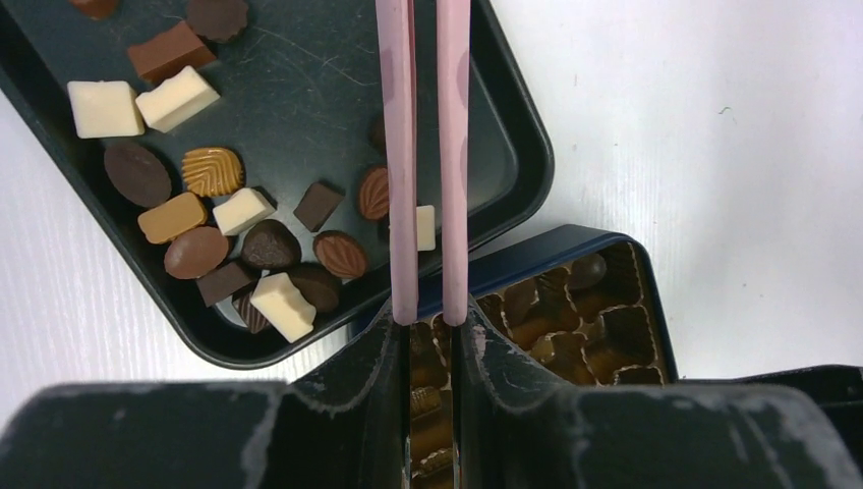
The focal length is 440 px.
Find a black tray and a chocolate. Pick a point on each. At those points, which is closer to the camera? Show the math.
Black tray: at (295, 76), depth ≈ 25.4 cm
Chocolate: at (135, 170), depth ≈ 22.7 cm
Compare the depths: 22.7 < 25.4
Closer to the camera: chocolate
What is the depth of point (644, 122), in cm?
30.8
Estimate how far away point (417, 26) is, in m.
0.265
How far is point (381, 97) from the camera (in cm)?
26.6
